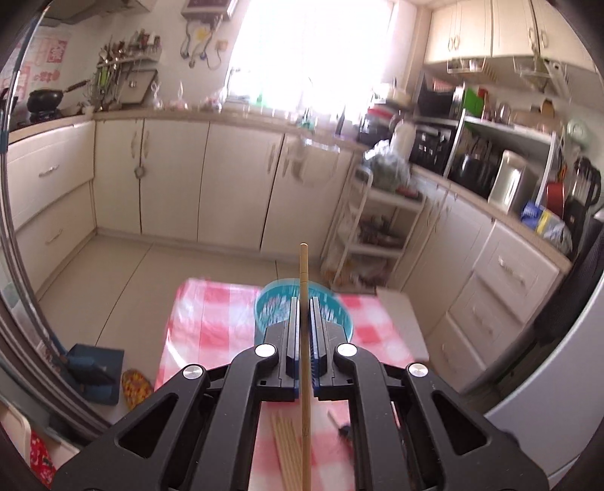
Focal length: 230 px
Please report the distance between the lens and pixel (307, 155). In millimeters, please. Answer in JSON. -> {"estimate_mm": 961}
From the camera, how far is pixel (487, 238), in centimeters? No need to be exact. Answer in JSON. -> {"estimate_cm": 68}
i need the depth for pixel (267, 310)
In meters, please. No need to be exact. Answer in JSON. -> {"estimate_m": 0.31}
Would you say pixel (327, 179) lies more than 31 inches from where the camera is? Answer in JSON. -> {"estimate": true}
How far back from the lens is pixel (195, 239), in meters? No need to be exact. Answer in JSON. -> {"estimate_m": 1.24}
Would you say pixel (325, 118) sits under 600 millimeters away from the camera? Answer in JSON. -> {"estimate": false}
